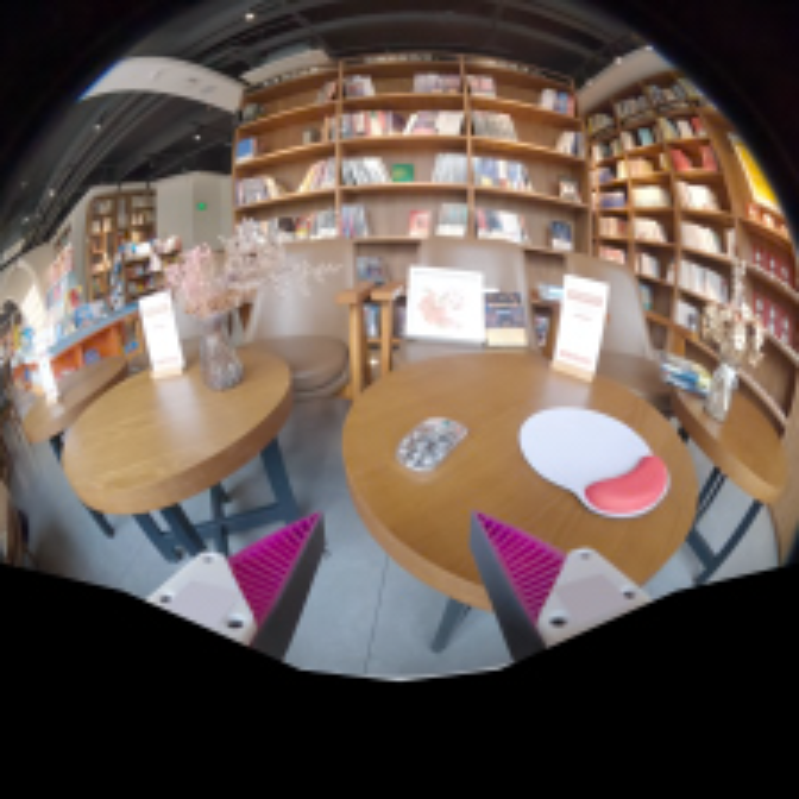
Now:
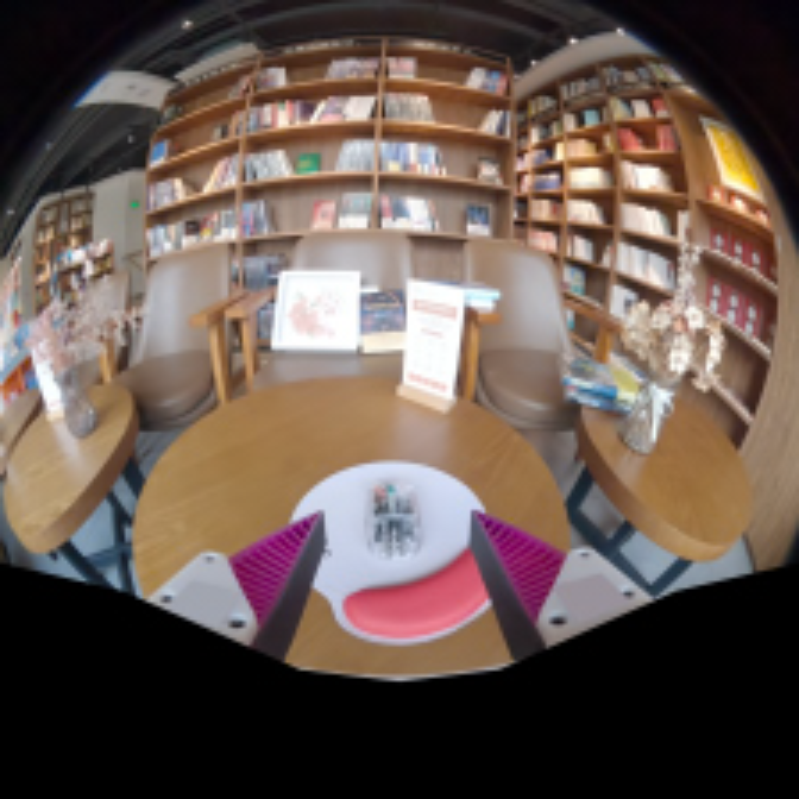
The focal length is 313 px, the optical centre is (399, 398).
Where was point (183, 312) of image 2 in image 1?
[303, 297]
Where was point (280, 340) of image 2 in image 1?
[412, 329]
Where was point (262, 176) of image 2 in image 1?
[361, 181]
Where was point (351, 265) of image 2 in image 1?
[473, 267]
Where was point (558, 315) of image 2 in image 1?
[640, 323]
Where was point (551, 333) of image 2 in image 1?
[635, 339]
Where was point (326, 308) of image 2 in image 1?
[453, 303]
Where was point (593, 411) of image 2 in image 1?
[683, 392]
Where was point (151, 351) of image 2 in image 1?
[263, 333]
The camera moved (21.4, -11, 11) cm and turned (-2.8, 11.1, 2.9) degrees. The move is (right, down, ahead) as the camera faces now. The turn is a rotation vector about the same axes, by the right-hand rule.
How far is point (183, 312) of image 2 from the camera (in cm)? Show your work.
In image 1: (303, 297)
Lens distortion: too large to triangulate
Depth ≈ 99.7 cm
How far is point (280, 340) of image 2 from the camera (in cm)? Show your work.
In image 1: (412, 329)
Lens distortion: too large to triangulate
Depth ≈ 99.3 cm
